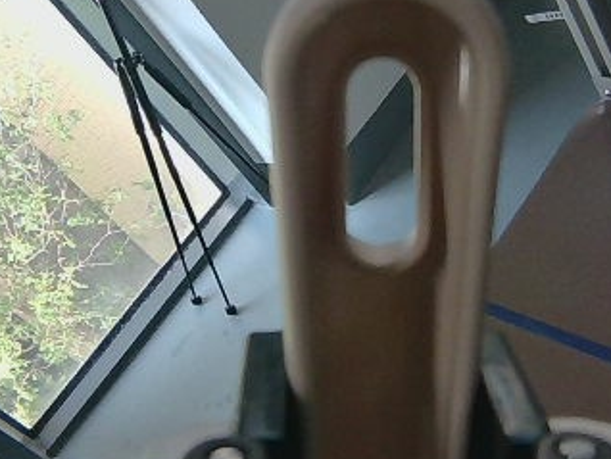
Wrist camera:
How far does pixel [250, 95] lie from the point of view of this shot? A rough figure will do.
About 1875mm.
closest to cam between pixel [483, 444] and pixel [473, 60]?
Pixel [473, 60].
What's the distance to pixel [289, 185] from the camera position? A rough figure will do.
About 123mm.
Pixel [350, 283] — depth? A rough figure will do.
About 130mm.
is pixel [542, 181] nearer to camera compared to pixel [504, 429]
No.
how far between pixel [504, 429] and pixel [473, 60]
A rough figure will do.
About 50mm.
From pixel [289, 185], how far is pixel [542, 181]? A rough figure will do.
About 612mm.
